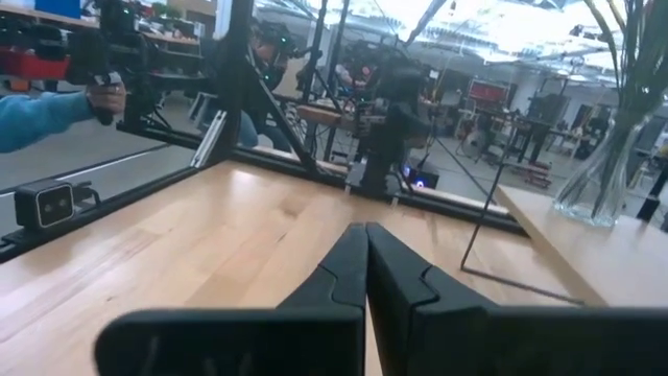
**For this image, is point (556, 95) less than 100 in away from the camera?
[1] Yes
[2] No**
[2]

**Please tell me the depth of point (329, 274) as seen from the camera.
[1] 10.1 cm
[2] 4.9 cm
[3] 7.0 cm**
[3]

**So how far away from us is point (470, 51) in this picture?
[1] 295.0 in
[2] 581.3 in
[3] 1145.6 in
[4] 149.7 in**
[4]

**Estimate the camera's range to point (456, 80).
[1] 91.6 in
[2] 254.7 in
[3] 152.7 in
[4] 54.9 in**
[3]

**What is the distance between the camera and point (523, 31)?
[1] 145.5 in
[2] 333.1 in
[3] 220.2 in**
[1]

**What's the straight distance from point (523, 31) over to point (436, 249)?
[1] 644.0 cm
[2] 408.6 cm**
[2]

